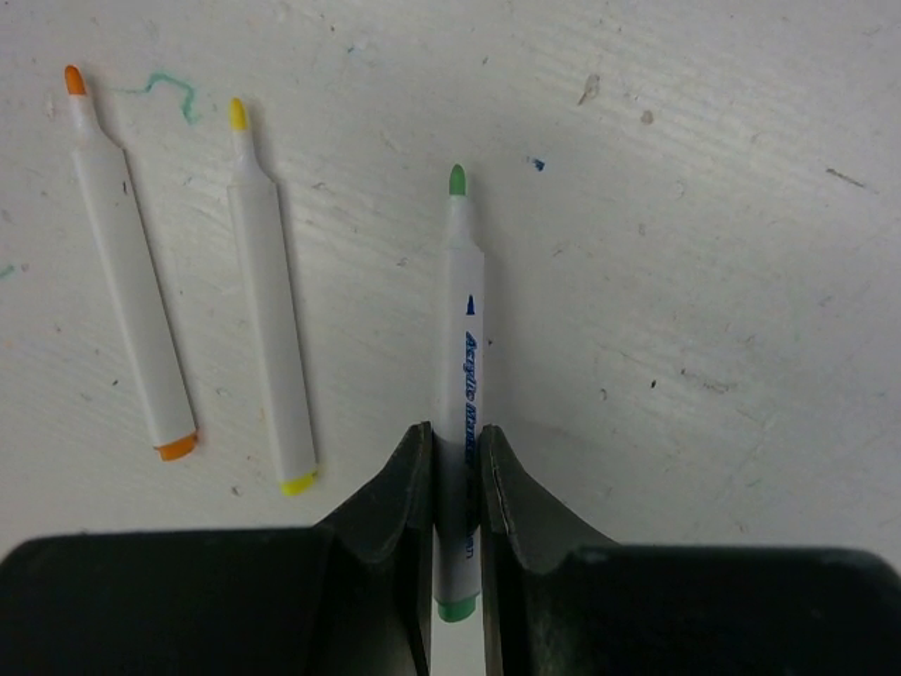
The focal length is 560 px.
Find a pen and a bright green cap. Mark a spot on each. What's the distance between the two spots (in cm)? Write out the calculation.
Pen: at (102, 168), depth ~ 14.8 cm
Bright green cap: at (458, 176), depth ~ 13.4 cm
Offset across the image ~ 9.6 cm
Depth offset = 14.8 - 13.4 = 1.4 cm
Distance = sqrt(offset across the image**2 + depth offset**2) = sqrt(9.6**2 + 1.4**2) = 9.7 cm
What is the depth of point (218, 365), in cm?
16.9
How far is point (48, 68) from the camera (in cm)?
14.6
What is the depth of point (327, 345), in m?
0.161
